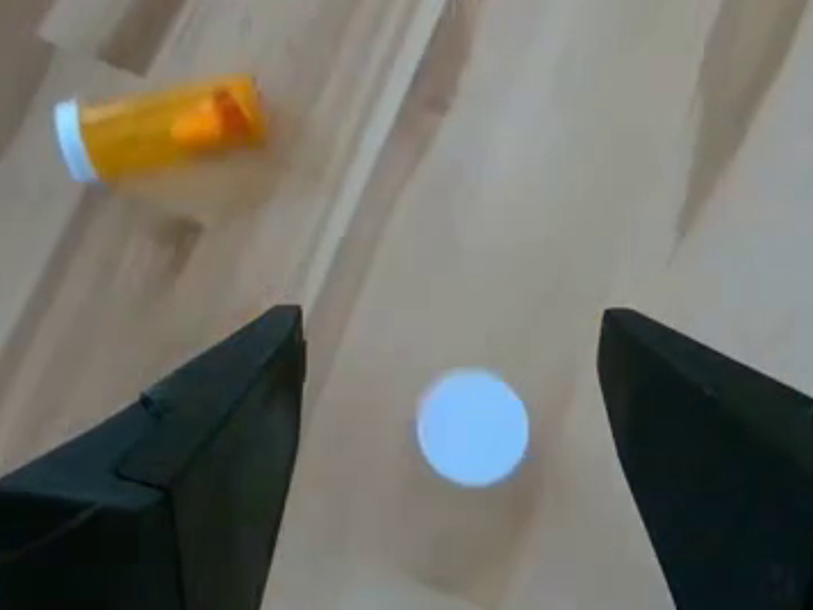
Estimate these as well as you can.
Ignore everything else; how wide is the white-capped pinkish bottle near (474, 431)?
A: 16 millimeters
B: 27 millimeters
B

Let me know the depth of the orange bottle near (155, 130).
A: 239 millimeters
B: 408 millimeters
A

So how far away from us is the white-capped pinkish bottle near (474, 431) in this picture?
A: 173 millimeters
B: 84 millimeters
A

